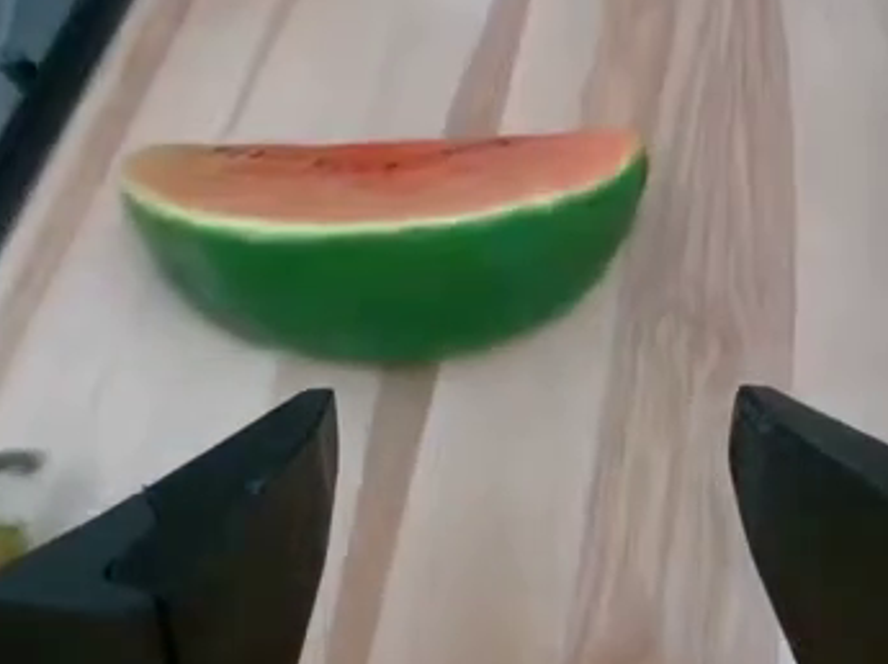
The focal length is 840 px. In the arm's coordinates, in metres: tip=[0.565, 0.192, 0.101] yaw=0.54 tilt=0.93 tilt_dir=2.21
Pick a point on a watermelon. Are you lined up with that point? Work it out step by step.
Watermelon: at (387, 238)
Spot straight below the gripper: (550, 592)
Offset right in the picture ≈ -0.033 m
Offset up in the picture ≈ 0.069 m
Picture right, in the arm's axes = (cos(yaw), sin(yaw)) = (cos(0.54), sin(0.54)) = (0.858, 0.514)
Picture up, in the arm's axes = (-sin(yaw), cos(yaw)) = (-0.514, 0.858)
Move = offset right × picture right + offset up × picture up = -0.033 × (0.858, 0.514) + 0.069 × (-0.514, 0.858) = (-0.064, 0.042) m
Target = tip + move = (0.565, 0.192) + (-0.064, 0.042) = (0.501, 0.234) m
Length of the move = √((-0.064)² + 0.042²) = 0.077 m
Lined up (within 0.02 m)? 0.077 ≥ 0.02, so no
